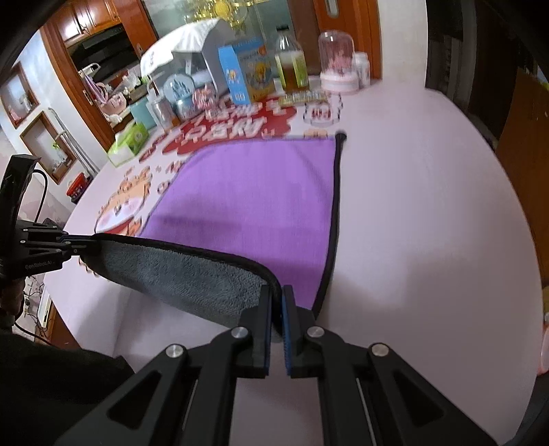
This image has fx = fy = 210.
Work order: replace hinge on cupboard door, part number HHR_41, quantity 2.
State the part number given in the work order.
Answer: The part number is HHR_41.
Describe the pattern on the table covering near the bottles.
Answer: It has a red and white pattern with small dark marks scattered over it.
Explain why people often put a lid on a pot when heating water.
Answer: A lid keeps heat and steam in, so the water boils sooner.
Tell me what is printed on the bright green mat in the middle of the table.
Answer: The mat in the middle of the table is purple, not green, and no printing can be seen on it.
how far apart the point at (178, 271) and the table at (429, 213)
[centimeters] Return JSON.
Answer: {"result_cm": 28.4}
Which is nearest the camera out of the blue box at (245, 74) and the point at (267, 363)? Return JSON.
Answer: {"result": "point at (267, 363)"}
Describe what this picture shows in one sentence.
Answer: A dark gripper reaches over a pale table with a purple cloth or mat on it, and bottles, a blue carton and other kitchen items stand at the far end.
